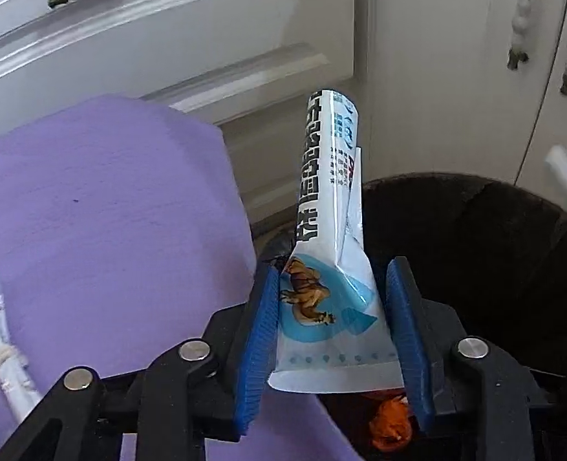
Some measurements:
Tell me the distance from the camera to the spot at pixel (438, 145).
a. 22.3 cm b. 13.6 cm c. 36.6 cm d. 60.0 cm
Answer:
d.
How far from the camera would you say the spot at pixel (408, 118) is?
a. 63.4 cm b. 125.0 cm c. 89.0 cm
Answer:
a.
Please report the distance between the lens and the spot at pixel (122, 294).
a. 8.7 cm b. 17.1 cm c. 33.7 cm
Answer:
b.
camera to the spot at pixel (343, 84) distance pls
a. 124.1 cm b. 71.1 cm
Answer:
b.
Which is nearer to us in this shot, the spot at pixel (158, 50) or the spot at pixel (509, 300)?
a. the spot at pixel (158, 50) b. the spot at pixel (509, 300)
Answer:
b.
From the viewpoint of this shot, is the spot at pixel (515, 136) under 60 cm away?
a. No b. Yes
Answer:
b.
How much is the distance from the spot at pixel (515, 136) to the spot at pixel (158, 50)?
a. 49.4 cm b. 11.7 cm c. 24.1 cm
Answer:
a.
